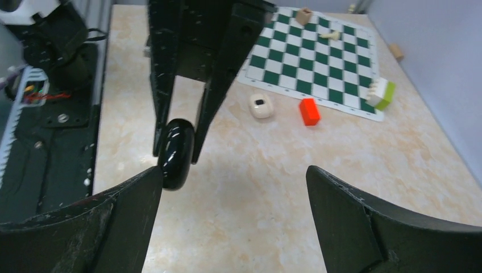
Determine whether the orange-red block @ x=310, y=111 is within 50 centimetres of the end-effector fingertips. Answer yes or no.
Answer:
yes
